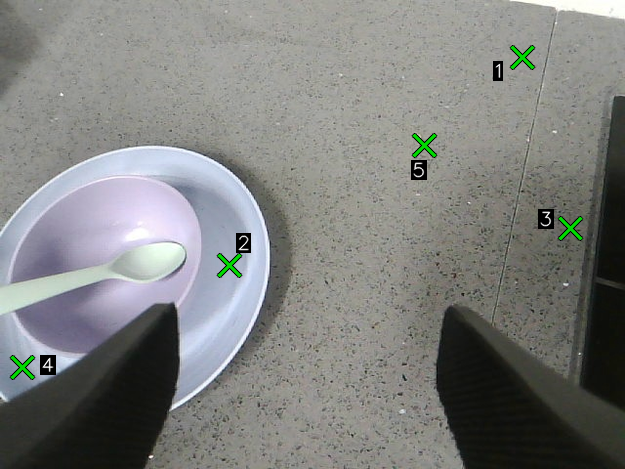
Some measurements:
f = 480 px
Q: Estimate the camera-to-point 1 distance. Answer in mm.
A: roughly 456 mm
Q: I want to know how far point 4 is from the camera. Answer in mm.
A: roughly 348 mm
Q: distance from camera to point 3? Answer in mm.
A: roughly 365 mm
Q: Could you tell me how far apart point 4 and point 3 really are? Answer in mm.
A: roughly 412 mm
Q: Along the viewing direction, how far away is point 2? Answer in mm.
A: roughly 369 mm
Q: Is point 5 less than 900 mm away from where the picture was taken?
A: yes
